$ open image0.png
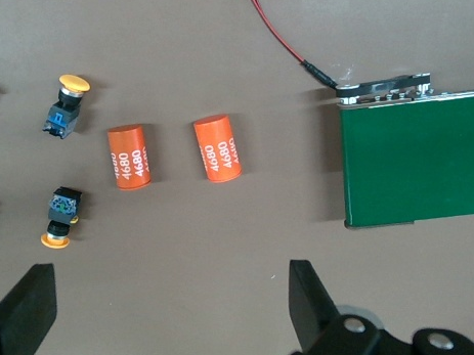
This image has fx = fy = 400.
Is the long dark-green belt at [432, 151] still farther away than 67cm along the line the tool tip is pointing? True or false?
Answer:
false
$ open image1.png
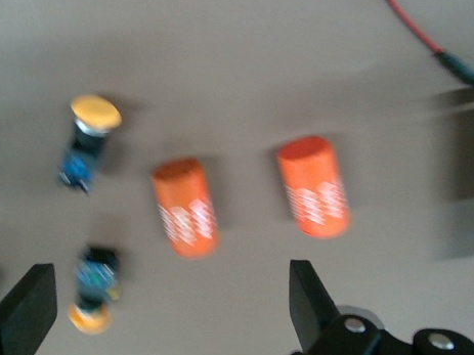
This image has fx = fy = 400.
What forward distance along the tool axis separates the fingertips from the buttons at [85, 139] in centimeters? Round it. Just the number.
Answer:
17
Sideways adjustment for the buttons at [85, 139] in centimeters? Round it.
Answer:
left: 9
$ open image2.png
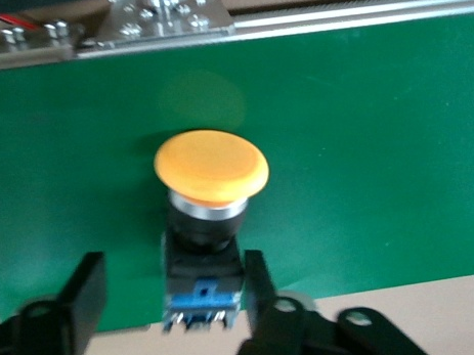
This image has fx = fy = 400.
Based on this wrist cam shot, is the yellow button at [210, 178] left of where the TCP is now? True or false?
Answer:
false
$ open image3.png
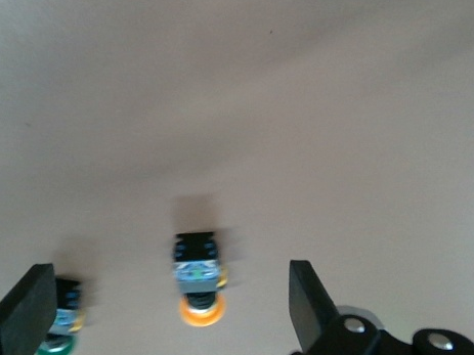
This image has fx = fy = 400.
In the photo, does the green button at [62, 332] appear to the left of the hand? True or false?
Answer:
true
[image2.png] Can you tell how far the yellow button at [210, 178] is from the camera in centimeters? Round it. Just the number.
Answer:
13
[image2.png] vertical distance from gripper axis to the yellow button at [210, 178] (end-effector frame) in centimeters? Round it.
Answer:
up: 5
